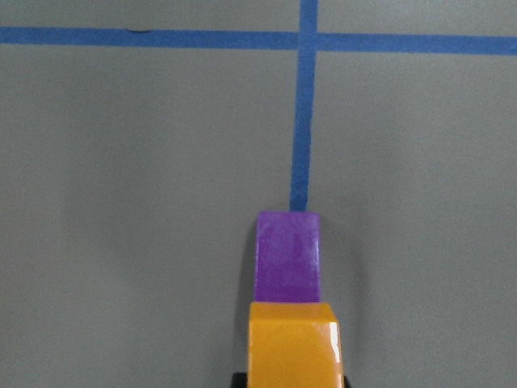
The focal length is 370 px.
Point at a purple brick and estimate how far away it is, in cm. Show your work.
Location: (287, 234)
Edges: (256, 257), (318, 257)
Size in pixels = 318 - 256 = 62 px
Actual size ≈ 2.9 cm
Distance from the camera = focal length × actual size / size in pixels = 370 × 2.9 / 62 = 17.3 cm
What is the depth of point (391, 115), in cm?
20.4
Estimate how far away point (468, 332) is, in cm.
20.1
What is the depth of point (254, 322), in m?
0.132
